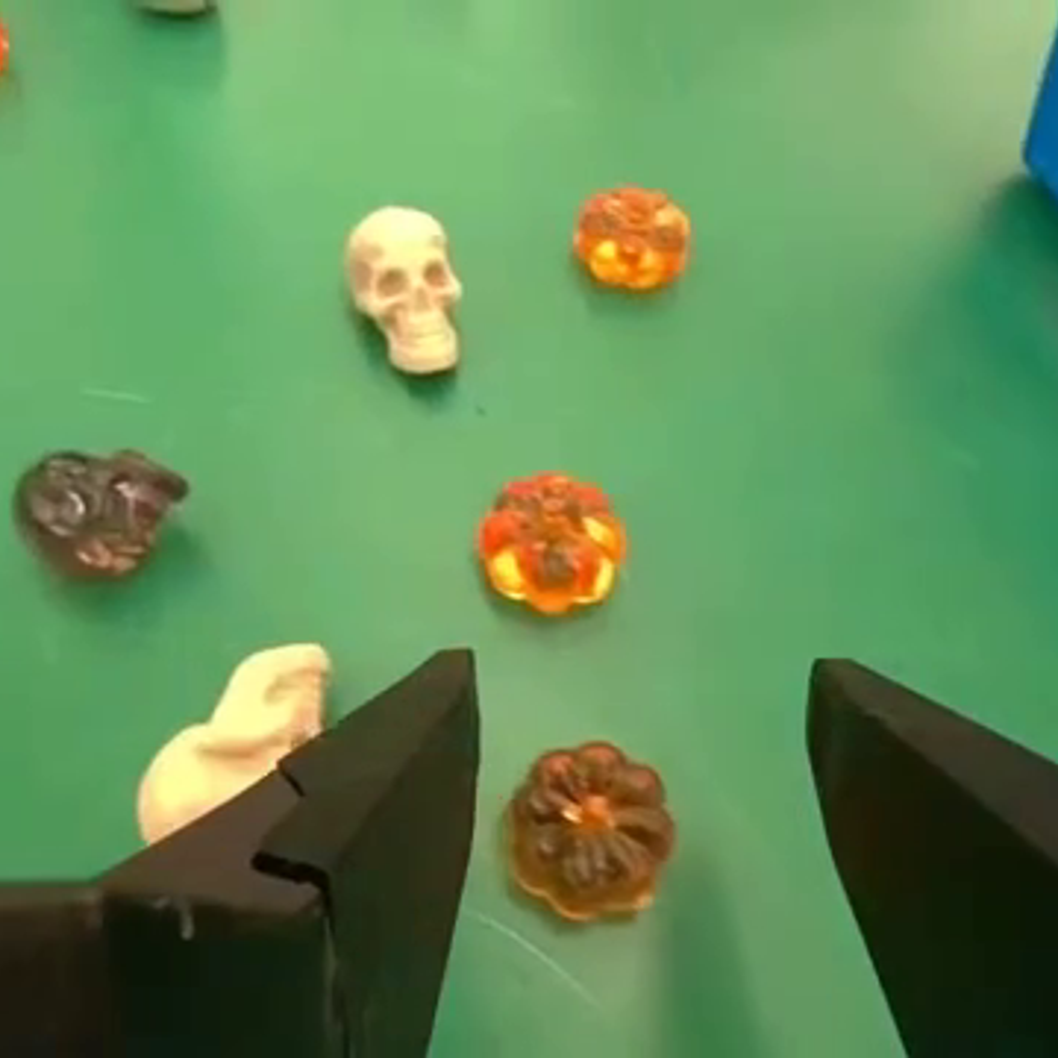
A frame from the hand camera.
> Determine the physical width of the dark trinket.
2.1 centimeters
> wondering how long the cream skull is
3.3 centimeters
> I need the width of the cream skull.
1.9 centimeters
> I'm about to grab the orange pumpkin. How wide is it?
2.2 centimeters
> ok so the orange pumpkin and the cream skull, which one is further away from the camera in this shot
The cream skull
